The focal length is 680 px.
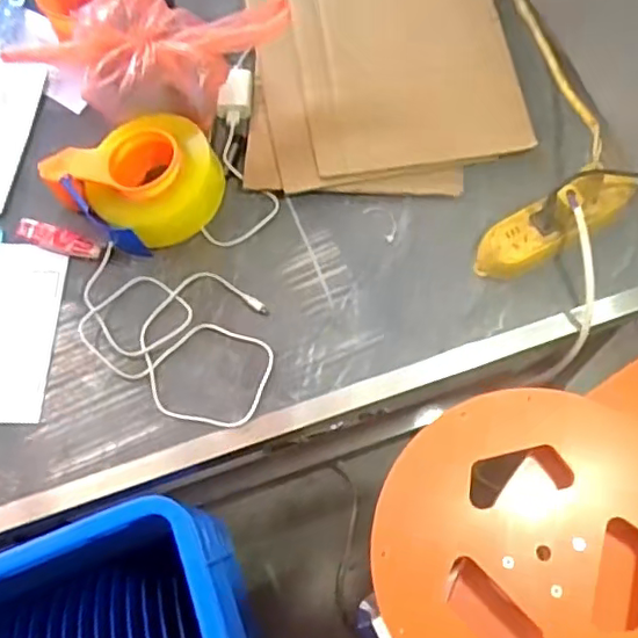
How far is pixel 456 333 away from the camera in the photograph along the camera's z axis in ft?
2.314

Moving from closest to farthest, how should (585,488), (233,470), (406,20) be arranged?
1. (585,488)
2. (406,20)
3. (233,470)

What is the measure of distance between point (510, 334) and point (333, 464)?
44.9 cm

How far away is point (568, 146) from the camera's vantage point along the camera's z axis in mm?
781

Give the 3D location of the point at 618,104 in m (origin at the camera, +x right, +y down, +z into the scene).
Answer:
(0.522, -0.372, 1.170)

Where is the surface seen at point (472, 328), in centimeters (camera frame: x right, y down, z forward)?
(16.3, 1.1, 70.8)

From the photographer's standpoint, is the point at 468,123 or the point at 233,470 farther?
the point at 233,470

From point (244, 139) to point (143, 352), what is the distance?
0.277 meters

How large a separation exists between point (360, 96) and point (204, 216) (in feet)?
0.750

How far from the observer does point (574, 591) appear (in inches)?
20.34

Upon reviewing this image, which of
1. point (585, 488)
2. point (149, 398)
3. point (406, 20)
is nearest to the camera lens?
point (585, 488)

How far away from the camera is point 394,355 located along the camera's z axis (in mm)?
701

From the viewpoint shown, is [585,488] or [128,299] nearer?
[585,488]

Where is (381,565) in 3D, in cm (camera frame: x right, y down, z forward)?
(5.0, 19.9, 53.3)

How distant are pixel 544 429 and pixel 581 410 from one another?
1.46 inches

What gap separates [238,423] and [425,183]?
34.0 centimetres

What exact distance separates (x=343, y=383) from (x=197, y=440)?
158mm

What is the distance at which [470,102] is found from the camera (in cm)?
77.4

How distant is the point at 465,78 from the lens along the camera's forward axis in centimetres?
77.9

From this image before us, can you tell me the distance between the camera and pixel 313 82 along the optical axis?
2.638ft

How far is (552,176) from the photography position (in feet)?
2.522

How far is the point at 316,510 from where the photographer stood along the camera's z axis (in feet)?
3.422

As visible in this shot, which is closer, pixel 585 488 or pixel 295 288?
pixel 585 488
